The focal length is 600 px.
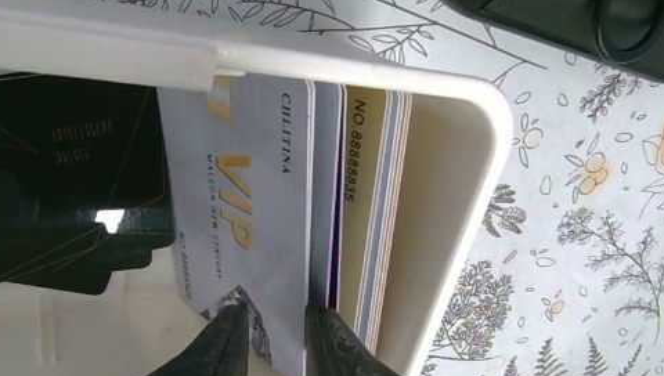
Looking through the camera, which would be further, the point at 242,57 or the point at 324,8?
the point at 324,8

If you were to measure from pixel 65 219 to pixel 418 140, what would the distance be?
0.096 metres

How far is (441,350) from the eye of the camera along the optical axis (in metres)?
0.255

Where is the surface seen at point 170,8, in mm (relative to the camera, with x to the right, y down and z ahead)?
(-41, -45, 151)

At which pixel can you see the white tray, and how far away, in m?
(114, 39), 0.091 m

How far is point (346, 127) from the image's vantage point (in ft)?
0.444

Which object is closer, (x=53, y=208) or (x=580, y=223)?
(x=53, y=208)

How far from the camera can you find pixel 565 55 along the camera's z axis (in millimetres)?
210

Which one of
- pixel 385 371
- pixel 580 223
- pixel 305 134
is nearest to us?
pixel 385 371

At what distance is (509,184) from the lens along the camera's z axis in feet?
0.742

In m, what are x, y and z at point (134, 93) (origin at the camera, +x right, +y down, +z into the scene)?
(-0.052, -0.025, 0.155)

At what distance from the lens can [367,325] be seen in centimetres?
14.9

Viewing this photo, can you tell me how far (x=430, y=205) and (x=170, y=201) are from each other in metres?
0.074

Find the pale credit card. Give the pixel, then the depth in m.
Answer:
[245, 170], 0.139 m

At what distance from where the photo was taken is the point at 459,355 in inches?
10.30

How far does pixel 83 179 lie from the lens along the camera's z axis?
0.156 meters

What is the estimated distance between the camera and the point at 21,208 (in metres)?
0.151

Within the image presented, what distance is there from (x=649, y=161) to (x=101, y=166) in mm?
213
